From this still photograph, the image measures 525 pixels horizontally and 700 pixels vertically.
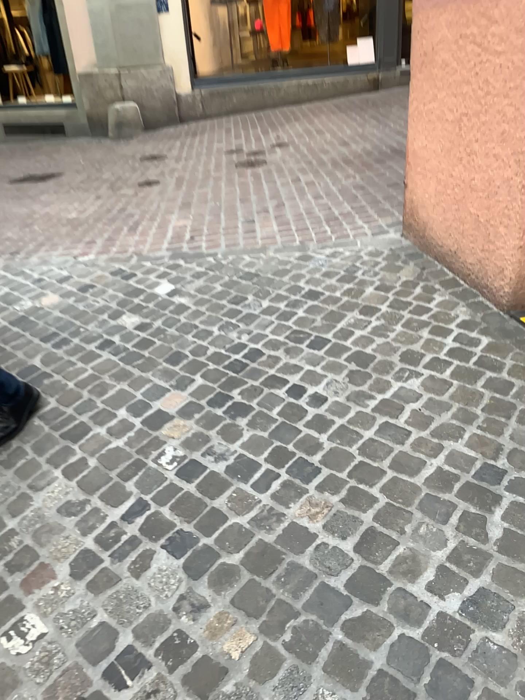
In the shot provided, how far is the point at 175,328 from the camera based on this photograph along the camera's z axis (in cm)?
278

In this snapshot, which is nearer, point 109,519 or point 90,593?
point 90,593

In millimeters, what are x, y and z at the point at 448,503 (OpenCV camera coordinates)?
(538, 462, 1677)

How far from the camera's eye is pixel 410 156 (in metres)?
2.92

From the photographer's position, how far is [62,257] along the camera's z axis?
3803 millimetres

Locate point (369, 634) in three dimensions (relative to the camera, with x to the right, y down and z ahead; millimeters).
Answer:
(255, 691, 1380)

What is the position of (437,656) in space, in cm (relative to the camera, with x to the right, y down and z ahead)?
(40, 71, 132)

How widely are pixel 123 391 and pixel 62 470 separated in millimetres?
450

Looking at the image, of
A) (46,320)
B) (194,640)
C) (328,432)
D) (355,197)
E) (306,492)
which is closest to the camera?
(194,640)

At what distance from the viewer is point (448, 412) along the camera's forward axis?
6.62 feet

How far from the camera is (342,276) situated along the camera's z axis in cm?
301

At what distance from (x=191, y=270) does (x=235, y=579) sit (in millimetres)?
2057

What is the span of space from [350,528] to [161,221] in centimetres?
312

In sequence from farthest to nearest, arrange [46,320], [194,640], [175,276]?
[175,276], [46,320], [194,640]

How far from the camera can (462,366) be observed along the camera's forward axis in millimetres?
2225

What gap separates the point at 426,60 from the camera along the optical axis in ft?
8.84

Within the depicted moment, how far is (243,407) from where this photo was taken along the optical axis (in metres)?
2.20

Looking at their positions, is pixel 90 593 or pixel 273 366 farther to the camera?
pixel 273 366

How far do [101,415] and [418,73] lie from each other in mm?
2140

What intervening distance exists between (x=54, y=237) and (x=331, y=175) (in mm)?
2171

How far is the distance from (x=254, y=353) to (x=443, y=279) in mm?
1038

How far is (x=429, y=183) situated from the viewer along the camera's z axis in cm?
285

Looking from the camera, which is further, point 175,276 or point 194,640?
point 175,276
